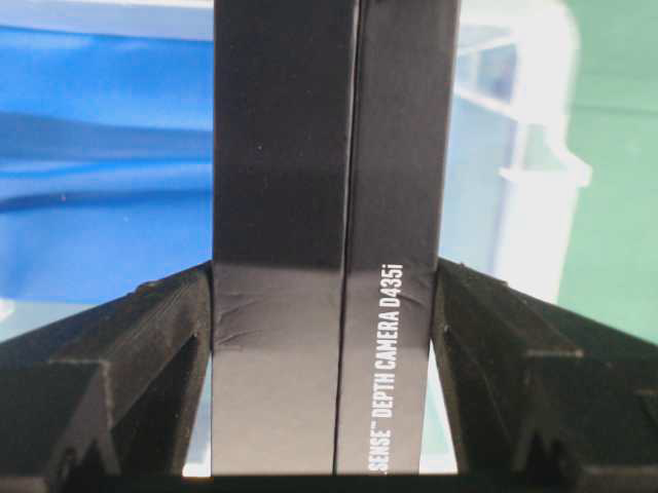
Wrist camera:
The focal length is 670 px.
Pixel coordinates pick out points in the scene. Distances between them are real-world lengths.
| point 460,312 / point 640,430 distance | 5.8 cm. |
| point 461,245 distance to camera | 32.8 cm. |
| point 458,273 distance to camera | 14.5 cm. |
| range offset point 572,78 behind point 640,430 | 28.5 cm. |
| point 26,74 or point 66,379 nearer camera | Point 66,379. |
